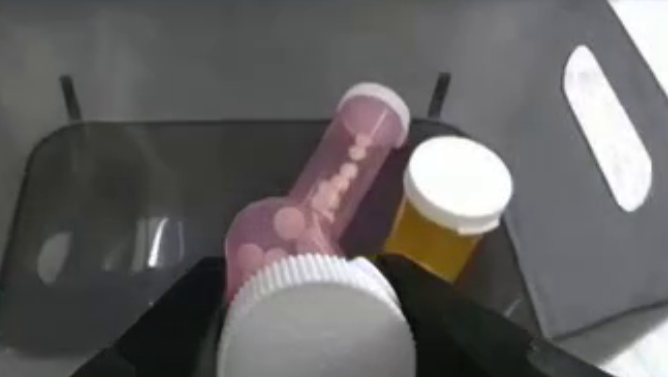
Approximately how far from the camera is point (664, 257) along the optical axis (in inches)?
5.81

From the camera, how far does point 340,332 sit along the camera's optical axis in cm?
8.2

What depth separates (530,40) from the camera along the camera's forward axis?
0.212 m

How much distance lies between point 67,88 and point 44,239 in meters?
0.058

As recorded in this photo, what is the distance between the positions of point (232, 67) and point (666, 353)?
0.549 feet

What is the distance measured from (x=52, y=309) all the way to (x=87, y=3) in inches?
3.98

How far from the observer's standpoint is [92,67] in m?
0.235

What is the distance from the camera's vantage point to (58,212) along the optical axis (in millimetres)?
222

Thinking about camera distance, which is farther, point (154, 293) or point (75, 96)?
point (75, 96)

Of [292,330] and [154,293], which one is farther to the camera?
[154,293]

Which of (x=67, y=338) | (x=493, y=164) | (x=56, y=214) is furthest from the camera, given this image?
(x=56, y=214)

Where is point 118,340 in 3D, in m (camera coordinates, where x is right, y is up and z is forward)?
(-0.024, -0.017, 0.074)

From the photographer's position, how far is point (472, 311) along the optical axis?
86 millimetres

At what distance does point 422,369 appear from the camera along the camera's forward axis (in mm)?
86

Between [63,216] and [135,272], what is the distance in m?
0.035

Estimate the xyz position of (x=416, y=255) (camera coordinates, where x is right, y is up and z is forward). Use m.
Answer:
(0.020, -0.016, 0.169)

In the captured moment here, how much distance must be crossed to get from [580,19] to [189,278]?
0.147 m

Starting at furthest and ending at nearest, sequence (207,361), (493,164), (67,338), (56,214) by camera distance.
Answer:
(56,214) → (67,338) → (493,164) → (207,361)

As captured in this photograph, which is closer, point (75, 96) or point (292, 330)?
point (292, 330)

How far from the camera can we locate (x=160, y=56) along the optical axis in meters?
0.236

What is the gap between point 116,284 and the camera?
0.207 metres

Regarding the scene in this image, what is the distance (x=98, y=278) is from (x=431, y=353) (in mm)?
152

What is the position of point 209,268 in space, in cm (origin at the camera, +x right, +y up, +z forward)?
(-1.9, -1.2, 9.9)
